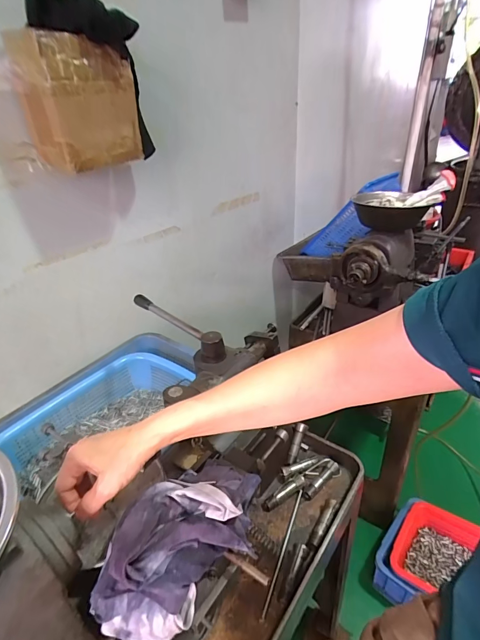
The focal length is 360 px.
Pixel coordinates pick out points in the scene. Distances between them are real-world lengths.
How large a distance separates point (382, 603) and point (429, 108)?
7.872 ft

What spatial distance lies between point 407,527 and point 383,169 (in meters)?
2.057

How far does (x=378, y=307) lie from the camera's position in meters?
0.871

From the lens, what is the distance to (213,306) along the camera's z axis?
1.040 m

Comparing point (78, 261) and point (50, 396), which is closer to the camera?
point (50, 396)

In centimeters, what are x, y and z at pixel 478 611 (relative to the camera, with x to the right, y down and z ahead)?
(17.7, 21.6, 26.0)

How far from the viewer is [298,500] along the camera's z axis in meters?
0.588

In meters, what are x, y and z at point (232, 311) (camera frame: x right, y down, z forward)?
(-0.021, -0.024, 1.098)

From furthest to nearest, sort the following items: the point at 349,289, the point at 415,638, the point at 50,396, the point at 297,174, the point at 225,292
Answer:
the point at 297,174 → the point at 225,292 → the point at 349,289 → the point at 50,396 → the point at 415,638

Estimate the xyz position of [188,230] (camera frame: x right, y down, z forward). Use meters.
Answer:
(-0.137, -0.237, 0.965)

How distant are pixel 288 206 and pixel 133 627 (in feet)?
5.981

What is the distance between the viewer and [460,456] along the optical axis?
1123 mm

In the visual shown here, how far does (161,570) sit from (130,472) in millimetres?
88

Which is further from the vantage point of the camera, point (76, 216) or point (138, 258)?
point (138, 258)

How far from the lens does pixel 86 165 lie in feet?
1.942

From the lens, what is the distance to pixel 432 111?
86.20 inches

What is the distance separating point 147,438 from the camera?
1.148ft

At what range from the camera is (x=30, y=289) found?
675mm

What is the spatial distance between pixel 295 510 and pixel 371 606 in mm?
692

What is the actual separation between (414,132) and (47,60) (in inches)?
41.62

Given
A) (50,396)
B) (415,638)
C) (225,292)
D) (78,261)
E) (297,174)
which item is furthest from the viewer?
(297,174)

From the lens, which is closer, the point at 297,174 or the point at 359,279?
the point at 359,279

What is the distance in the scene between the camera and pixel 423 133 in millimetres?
2214
